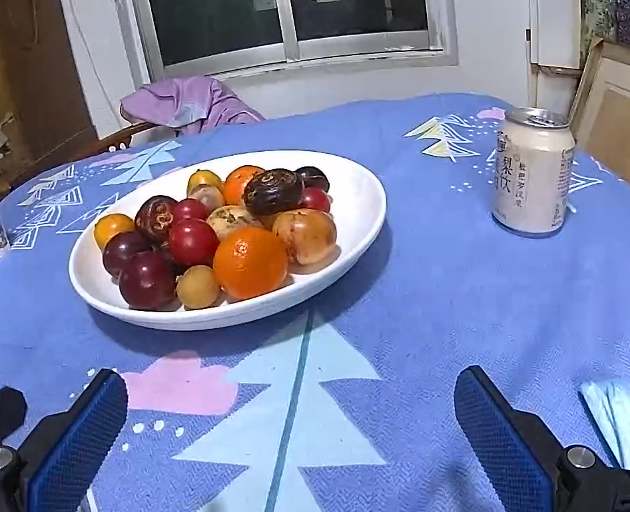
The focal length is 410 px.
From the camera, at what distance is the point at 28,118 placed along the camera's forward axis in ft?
3.330

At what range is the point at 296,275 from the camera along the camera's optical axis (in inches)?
11.11

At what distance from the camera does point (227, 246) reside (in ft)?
0.816

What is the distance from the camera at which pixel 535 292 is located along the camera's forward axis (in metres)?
0.244

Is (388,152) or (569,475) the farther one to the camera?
(388,152)

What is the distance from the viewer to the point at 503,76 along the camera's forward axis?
1292 mm

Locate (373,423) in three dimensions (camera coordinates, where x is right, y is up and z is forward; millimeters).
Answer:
(29, -81, 188)

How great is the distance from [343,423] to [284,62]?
144.3cm

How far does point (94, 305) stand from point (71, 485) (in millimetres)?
184

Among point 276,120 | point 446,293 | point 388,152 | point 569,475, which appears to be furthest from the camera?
point 276,120

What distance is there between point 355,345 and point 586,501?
18.2 cm

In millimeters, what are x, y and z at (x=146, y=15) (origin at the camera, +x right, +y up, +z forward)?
(-643, 939, 1299)

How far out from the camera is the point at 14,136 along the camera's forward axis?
3.378 feet

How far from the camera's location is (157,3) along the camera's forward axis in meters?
1.307

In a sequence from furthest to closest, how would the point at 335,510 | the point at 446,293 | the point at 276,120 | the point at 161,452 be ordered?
the point at 276,120 > the point at 446,293 > the point at 161,452 > the point at 335,510

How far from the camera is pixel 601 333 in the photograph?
199 millimetres

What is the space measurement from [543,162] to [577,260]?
76mm

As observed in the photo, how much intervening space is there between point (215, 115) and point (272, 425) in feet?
3.446

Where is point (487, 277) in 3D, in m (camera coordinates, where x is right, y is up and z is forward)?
(0.119, -0.015, 0.266)

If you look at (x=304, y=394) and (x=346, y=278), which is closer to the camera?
(x=304, y=394)

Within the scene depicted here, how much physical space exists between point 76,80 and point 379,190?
1476 millimetres

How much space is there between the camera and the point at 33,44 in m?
0.988
